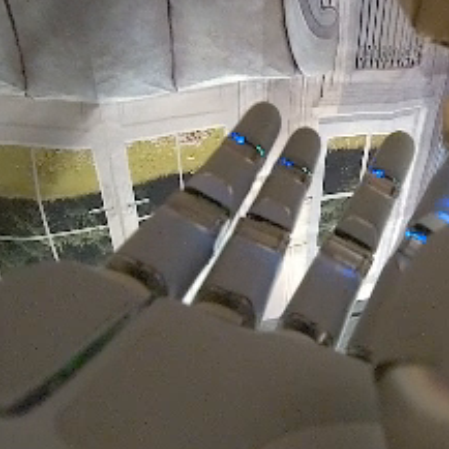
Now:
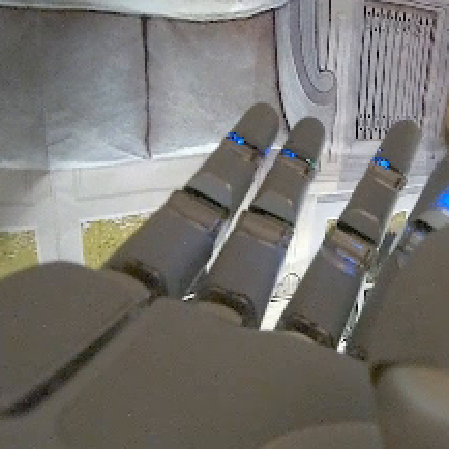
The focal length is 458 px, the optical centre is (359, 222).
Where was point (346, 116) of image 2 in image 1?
[347, 49]
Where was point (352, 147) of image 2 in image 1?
[353, 76]
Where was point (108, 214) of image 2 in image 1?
[146, 136]
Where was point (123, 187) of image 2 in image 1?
[157, 115]
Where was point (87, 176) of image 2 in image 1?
[129, 108]
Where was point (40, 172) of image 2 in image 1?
[92, 105]
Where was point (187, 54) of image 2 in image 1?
[203, 3]
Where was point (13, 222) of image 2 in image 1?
[75, 143]
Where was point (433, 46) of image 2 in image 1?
out of view
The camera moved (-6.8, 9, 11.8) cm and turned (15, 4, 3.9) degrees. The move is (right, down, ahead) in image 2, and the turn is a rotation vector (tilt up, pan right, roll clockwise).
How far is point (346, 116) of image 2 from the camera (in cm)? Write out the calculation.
In image 1: (347, 49)
Lens distortion: small, but non-square pixels can throw off triangulation
Depth ≈ 69.1 cm
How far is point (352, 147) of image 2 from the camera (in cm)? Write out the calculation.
In image 1: (353, 76)
Lens distortion: small, but non-square pixels can throw off triangulation
Depth ≈ 71.2 cm
